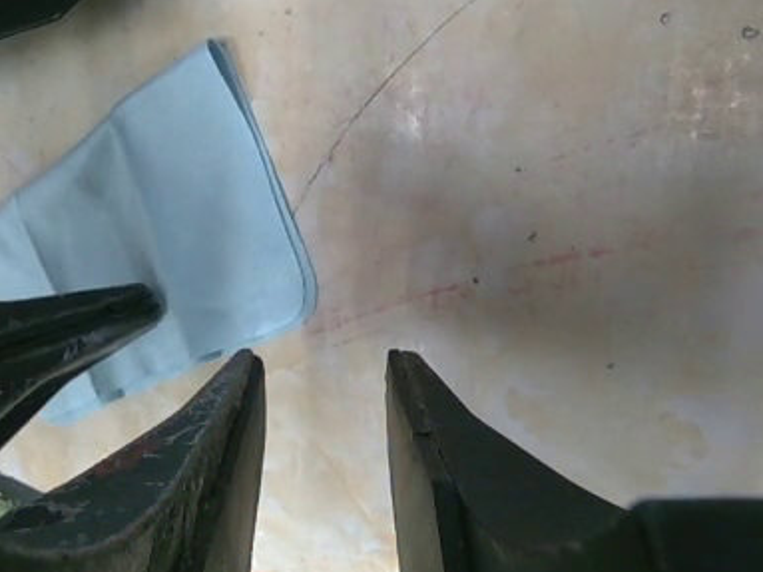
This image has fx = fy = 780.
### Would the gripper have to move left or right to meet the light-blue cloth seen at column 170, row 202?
Hmm, left.

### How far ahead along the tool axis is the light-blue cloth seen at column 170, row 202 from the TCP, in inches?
Still 2 inches.

